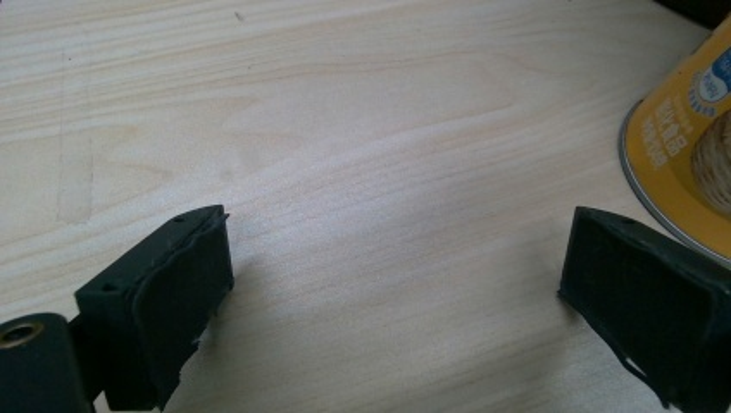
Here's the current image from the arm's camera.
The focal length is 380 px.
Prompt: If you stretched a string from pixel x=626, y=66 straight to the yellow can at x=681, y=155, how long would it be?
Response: 5.9 centimetres.

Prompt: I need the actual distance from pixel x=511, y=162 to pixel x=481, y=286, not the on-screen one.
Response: 4.2 centimetres.

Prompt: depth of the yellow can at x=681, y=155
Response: 9.7 centimetres.

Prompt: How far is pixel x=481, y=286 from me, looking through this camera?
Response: 10.0 centimetres.

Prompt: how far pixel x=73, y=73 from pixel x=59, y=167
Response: 4.3 centimetres.

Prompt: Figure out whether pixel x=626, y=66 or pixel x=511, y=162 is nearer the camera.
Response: Pixel x=511, y=162.

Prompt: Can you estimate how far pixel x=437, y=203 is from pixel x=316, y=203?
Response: 3.6 centimetres.

